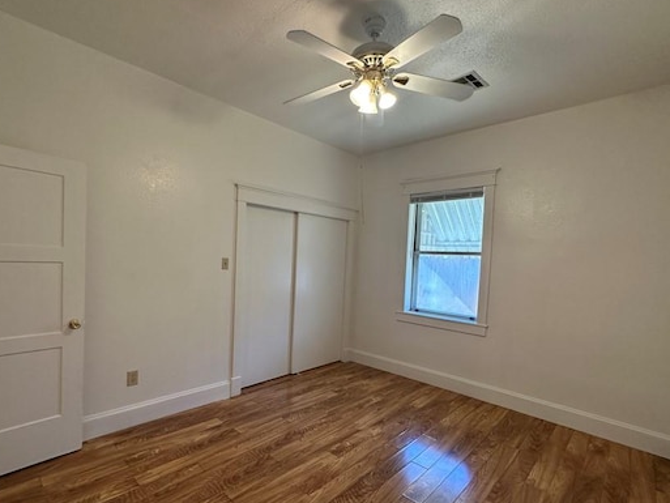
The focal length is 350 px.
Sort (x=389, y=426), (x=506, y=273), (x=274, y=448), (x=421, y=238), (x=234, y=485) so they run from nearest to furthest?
1. (x=234, y=485)
2. (x=274, y=448)
3. (x=389, y=426)
4. (x=506, y=273)
5. (x=421, y=238)

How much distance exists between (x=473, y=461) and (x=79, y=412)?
8.90 ft

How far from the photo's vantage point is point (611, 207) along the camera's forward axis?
2927 millimetres

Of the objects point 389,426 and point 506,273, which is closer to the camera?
point 389,426

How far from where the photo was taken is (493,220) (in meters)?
3.52

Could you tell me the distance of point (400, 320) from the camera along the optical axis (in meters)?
4.12

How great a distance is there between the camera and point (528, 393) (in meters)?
3.20

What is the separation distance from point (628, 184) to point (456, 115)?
1.45m

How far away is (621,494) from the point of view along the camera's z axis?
2116mm

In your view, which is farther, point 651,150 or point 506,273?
point 506,273

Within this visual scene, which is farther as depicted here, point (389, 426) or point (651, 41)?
point (389, 426)

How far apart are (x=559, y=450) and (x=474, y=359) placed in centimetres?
104

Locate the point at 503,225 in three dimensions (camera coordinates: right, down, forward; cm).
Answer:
(160, -23, 345)

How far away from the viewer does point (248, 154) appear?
3341 mm

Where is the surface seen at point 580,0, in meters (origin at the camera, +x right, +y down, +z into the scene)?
(1.23, -1.26, 1.92)

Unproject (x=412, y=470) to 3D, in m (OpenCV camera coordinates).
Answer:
(0.50, 1.44, 2.20)

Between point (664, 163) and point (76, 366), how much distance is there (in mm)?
4413

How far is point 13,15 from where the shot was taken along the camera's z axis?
2.05 m

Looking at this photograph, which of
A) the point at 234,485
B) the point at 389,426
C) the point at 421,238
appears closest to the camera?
the point at 234,485

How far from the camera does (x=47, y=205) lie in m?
2.06

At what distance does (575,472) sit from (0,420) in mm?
3636

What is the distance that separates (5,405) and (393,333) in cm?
350

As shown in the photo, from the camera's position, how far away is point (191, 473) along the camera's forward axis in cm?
201
